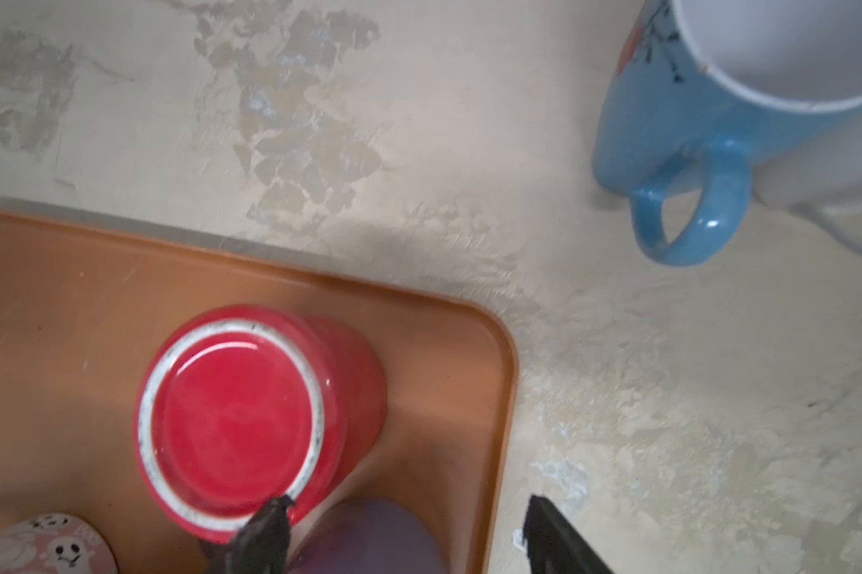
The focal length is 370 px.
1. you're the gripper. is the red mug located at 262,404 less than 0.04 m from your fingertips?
no
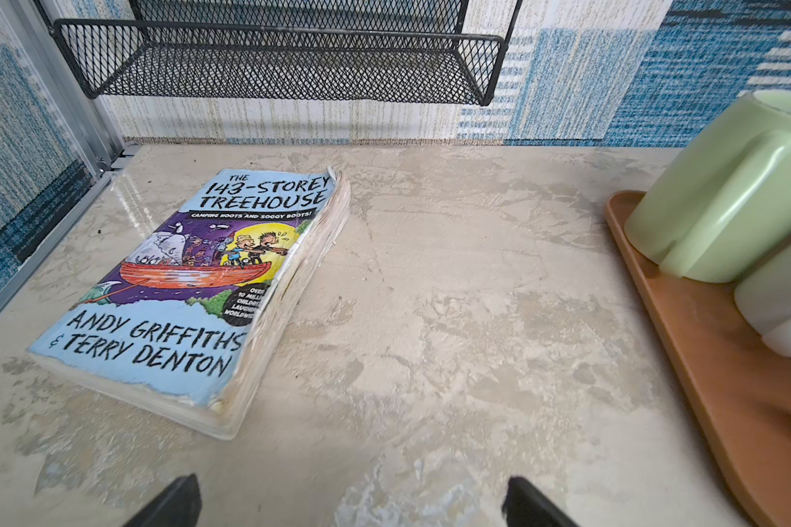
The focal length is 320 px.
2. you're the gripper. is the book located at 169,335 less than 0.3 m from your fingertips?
yes
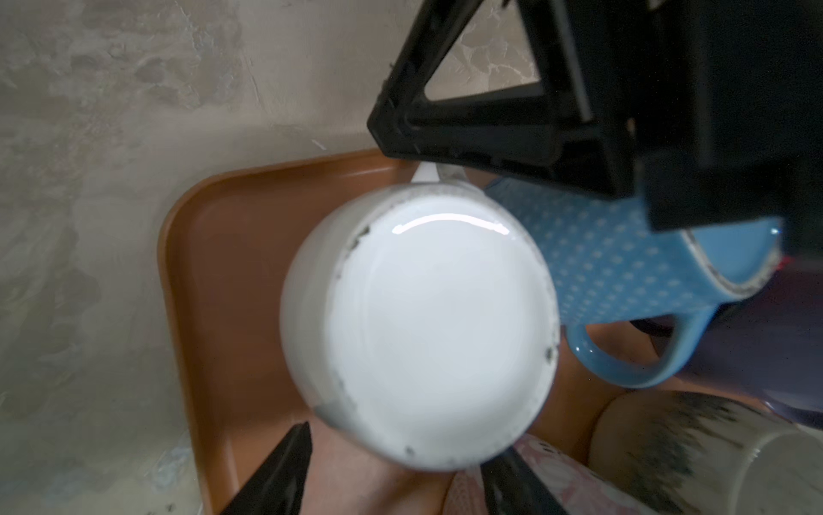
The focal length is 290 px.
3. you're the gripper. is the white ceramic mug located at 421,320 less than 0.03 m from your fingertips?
no
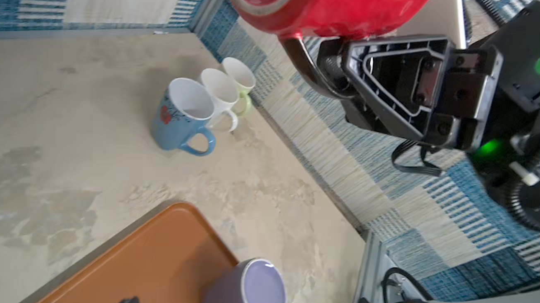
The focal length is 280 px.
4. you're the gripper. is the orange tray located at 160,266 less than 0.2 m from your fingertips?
no
